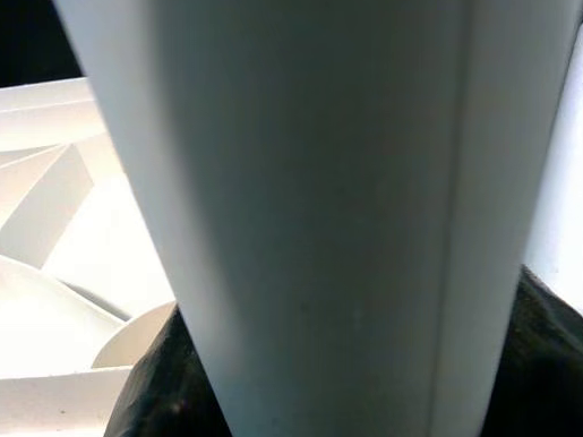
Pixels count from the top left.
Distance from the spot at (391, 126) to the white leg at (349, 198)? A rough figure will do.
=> 8 millimeters.
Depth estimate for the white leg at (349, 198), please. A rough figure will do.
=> 46 millimeters.
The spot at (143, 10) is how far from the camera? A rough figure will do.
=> 42 millimeters.
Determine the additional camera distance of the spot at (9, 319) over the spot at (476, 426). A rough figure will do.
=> 119 millimeters.
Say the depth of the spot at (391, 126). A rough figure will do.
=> 43 millimeters.
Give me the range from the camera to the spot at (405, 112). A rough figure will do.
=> 43 millimeters.
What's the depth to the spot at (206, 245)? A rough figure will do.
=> 53 millimeters.
